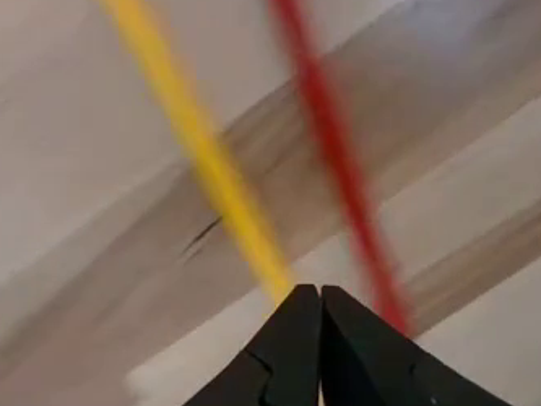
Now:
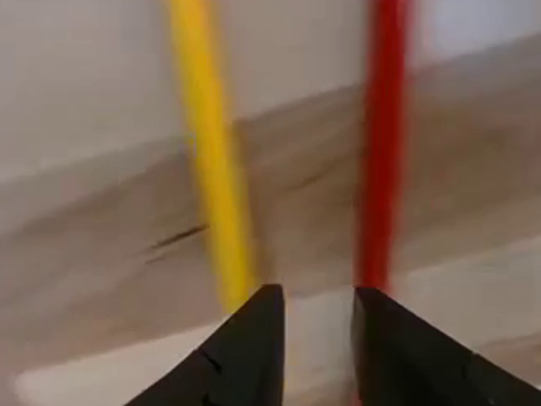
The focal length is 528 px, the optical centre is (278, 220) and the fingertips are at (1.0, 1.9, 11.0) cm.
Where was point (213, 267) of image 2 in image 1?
[238, 245]
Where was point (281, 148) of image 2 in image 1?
[254, 142]
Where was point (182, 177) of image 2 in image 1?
[193, 186]
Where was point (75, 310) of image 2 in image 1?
[152, 310]
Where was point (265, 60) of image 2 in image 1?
[221, 85]
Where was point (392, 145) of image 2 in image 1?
[330, 113]
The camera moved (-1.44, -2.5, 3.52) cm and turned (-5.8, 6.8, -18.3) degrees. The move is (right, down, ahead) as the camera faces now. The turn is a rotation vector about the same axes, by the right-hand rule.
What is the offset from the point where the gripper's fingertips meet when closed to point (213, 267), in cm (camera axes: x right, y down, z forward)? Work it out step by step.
Match in image 1: (238, 245)
Lens distortion: small
Corrected for the turn = (238, 245) rotated by (5.8, -6.8, 18.3) degrees = (178, 168)
Parallax in y = 168 - 267 = -99 px
Pixels from centre = 168 - 220 = -52 px
Depth = (focal length * move down - pixels from centre * move ahead) / parallax = (528 * (-2.5) - (-52) * 3.52) / (-99) = (-1320 - (-183.04)) / (-99) = -1136.96 / (-99) = 11.5 cm
Right of the camera = (x - centre x) * depth / focal length = (213 - 278) * 11.5 / 528 = -1.4 cm
Down from the camera = (y - centre y) * depth / focal length = (267 - 220) * 11.5 / 528 = 1.0 cm
From the fingertips = (right, down, depth) - fingertips = (-1.4, 1.0, 11.5) - (1.0, 1.9, 11.0) = (-2.4, -0.9, 0.5) cm
If I closed now, would that point be between the fingertips? maybe
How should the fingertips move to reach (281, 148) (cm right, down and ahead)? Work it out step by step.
Match in image 1: (254, 142)
Lens distortion: small
Corrected for the turn = (254, 142) rotated by (5.8, -6.8, 18.3) degrees = (226, 72)
Parallax in y = 72 - 148 = -76 px
Pixels from centre = 72 - 220 = -148 px
Depth = (focal length * move down - pixels from centre * move ahead) / parallax = (528 * (-2.5) - (-148) * 3.52) / (-76) = (-1320 - (-520.96)) / (-76) = -799.04 / (-76) = 10.5 cm
Right of the camera = (x - centre x) * depth / focal length = (281 - 278) * 10.5 / 528 = 0.1 cm
Down from the camera = (y - centre y) * depth / focal length = (148 - 220) * 10.5 / 528 = -1.4 cm
From the fingertips = (right, down, depth) - fingertips = (0.1, -1.4, 10.5) - (1.0, 1.9, 11.0) = (-0.9, -3.3, -0.5) cm
If I closed now, would that point be between the fingertips? no
